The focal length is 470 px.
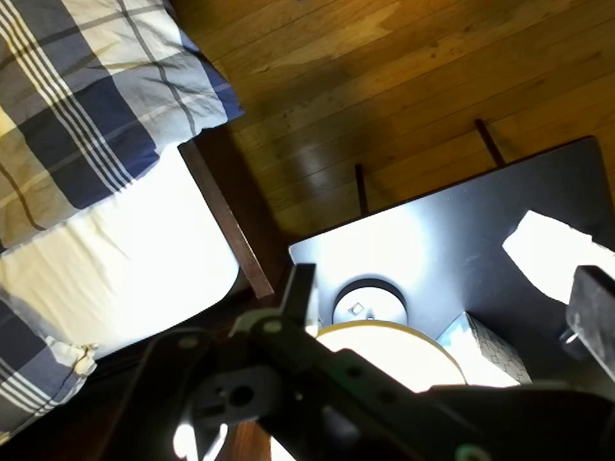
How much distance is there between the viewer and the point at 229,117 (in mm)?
908

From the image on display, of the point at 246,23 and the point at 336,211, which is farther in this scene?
the point at 336,211

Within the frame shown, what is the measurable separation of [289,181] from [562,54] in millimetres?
818

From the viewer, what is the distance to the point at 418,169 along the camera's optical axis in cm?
134.2

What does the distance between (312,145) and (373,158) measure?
18.0 centimetres

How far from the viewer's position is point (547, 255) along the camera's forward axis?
0.692m

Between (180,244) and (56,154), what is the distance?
9.36 inches

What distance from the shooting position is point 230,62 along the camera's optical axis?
1304mm

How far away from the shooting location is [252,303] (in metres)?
0.996

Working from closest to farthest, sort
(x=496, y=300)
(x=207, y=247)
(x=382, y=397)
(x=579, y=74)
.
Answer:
(x=382, y=397) < (x=496, y=300) < (x=207, y=247) < (x=579, y=74)

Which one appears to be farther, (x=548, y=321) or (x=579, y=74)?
(x=579, y=74)

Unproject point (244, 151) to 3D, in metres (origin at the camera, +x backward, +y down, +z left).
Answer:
(-1.395, -0.231, 0.181)

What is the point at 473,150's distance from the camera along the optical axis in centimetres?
129.7

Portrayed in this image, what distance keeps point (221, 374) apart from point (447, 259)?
64.7cm

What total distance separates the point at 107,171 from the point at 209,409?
0.726 meters

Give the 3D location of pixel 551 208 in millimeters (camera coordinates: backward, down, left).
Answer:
(-666, -33, -362)

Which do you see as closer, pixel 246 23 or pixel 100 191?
pixel 100 191

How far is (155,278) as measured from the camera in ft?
2.823

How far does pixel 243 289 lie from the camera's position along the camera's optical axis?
3.285 ft

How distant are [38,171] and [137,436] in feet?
2.601

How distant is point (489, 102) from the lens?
4.080 feet

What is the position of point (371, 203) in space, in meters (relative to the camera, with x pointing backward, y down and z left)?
(-1.406, -0.080, -0.193)

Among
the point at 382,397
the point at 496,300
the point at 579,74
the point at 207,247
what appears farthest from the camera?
the point at 579,74
